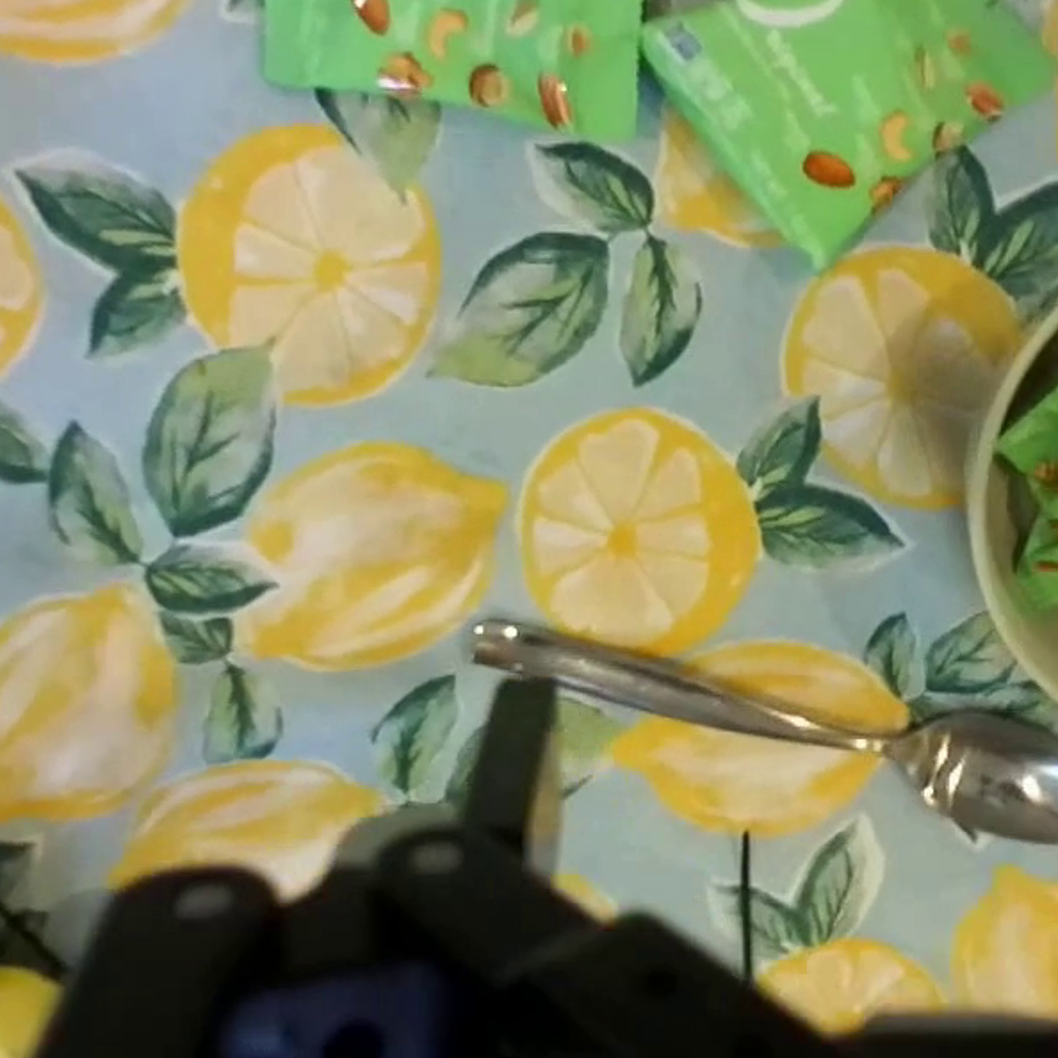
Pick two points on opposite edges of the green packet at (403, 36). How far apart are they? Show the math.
Actual span ≈ 10.1 cm
Opposite edges: (264, 36), (638, 36)
Span in the image = 638 − 264 = 374 px
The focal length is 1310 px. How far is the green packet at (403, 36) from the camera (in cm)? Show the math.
Depth = focal length × actual span / span in the image = 1310 × 10.1 / 374 = 35.4 cm
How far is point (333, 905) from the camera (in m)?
0.12
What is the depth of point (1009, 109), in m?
0.38
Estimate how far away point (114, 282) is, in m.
0.37
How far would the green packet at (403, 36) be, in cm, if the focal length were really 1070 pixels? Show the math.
Depth = focal length × actual span / span in the image = 1070 × 10.1 / 374 = 28.9 cm
